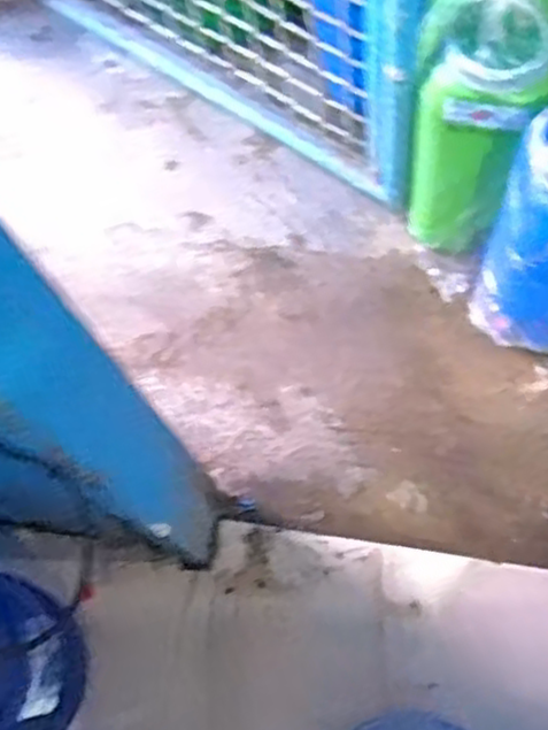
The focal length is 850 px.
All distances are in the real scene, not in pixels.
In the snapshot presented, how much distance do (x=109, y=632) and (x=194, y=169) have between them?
79.0 centimetres

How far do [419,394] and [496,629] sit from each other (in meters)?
0.368

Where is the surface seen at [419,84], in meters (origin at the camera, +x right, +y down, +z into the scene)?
(0.187, -0.352, 1.094)

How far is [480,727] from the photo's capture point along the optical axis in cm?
110.8

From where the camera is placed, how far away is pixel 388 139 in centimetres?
122.6

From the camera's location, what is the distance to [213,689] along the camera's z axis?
118.9 centimetres

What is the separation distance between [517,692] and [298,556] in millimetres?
359

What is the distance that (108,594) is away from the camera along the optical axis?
3.914ft

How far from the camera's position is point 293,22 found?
1.162 m

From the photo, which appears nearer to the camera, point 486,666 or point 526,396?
point 486,666

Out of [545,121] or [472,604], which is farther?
[472,604]

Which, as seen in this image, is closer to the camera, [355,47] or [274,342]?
[355,47]

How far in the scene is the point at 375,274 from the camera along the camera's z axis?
1370 millimetres

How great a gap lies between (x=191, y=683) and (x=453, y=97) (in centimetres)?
85.6

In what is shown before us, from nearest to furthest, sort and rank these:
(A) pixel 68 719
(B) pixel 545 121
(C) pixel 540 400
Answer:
1. (B) pixel 545 121
2. (A) pixel 68 719
3. (C) pixel 540 400

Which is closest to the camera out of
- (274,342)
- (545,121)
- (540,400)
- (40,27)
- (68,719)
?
(545,121)

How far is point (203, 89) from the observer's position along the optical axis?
58.65 inches

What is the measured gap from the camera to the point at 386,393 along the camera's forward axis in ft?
4.275

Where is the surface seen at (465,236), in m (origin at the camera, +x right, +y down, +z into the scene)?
(0.296, -0.195, 1.298)

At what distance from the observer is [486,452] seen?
1.262m

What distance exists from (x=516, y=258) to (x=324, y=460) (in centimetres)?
42.8

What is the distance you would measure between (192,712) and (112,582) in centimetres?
21.7

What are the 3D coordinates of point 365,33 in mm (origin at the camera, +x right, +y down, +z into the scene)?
(115, -401, 1066)
